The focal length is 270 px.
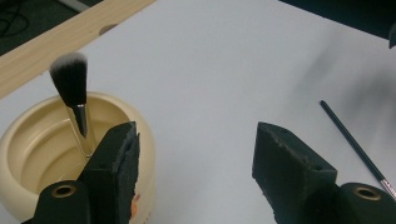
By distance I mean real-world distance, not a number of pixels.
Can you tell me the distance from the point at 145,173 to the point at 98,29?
0.352 metres

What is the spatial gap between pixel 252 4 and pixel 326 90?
0.218 meters

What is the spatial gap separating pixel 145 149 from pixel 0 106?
22.7cm

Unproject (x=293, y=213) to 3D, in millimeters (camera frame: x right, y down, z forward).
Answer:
(27, 28, 77)

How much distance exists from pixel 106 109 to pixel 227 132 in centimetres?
15.5

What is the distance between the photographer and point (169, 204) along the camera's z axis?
0.248 meters

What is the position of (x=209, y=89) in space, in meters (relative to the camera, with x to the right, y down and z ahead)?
(0.014, -0.028, 0.354)

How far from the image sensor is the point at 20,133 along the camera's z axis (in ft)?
0.566

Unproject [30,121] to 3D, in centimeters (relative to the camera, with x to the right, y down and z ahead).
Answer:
(-11.7, 0.6, 17.9)

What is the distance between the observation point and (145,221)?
0.723 ft

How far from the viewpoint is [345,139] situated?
0.331 metres

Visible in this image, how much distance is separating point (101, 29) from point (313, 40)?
343mm

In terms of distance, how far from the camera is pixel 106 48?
0.381 metres

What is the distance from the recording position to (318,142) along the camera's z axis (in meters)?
0.322

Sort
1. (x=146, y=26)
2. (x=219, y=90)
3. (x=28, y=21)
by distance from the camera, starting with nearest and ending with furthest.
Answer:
(x=219, y=90)
(x=146, y=26)
(x=28, y=21)

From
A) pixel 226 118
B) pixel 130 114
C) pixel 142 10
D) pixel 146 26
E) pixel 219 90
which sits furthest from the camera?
pixel 142 10

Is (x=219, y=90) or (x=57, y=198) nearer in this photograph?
(x=57, y=198)

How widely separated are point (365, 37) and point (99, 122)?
0.461 m

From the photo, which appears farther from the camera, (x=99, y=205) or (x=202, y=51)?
(x=202, y=51)

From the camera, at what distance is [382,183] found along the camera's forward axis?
296 mm

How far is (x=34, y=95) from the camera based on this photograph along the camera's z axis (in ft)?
1.011

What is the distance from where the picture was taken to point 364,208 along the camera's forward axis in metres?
0.064
